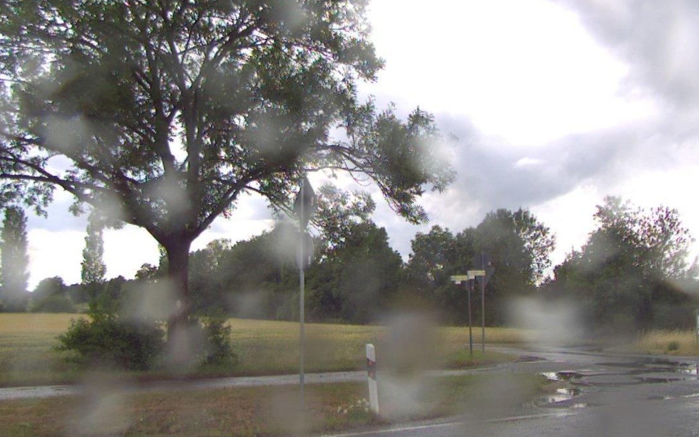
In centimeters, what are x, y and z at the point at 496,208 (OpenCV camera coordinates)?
(1385, -77, 6203)

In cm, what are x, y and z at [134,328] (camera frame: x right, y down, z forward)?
(-515, 251, 1491)

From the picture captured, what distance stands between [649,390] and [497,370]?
3222mm

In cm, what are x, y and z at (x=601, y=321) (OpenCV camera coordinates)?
(1974, 783, 5102)

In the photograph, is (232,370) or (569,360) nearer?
(232,370)

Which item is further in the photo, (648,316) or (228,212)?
(648,316)

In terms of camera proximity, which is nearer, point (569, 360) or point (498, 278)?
point (569, 360)

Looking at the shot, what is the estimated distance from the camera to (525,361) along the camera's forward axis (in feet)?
59.0

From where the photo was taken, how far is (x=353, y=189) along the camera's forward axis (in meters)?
21.1

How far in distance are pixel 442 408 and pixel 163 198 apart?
382 inches

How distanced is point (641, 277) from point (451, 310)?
60.5 ft

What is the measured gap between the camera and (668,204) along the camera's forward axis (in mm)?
53247

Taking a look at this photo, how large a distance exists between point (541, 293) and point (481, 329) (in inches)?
891

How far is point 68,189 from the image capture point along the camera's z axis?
14635 millimetres

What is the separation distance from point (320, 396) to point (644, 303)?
46592mm

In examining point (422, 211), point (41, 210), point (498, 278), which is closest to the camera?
point (422, 211)

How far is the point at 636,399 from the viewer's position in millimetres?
11025

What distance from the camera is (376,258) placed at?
71844 millimetres

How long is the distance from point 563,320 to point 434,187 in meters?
47.9

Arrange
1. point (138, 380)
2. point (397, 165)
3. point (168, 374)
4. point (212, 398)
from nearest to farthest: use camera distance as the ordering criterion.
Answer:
point (212, 398), point (138, 380), point (168, 374), point (397, 165)

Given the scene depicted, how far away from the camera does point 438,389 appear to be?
11.3 meters

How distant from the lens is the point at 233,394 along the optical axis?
422 inches

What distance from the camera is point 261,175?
672 inches
